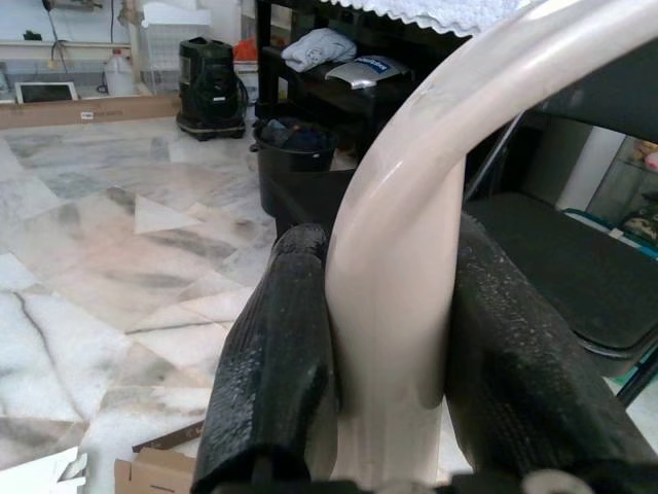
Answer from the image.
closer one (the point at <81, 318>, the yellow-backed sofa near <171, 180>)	no yellow-backed sofa in this image
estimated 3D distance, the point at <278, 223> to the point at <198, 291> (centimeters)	27.7
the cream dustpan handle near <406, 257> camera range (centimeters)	6.0
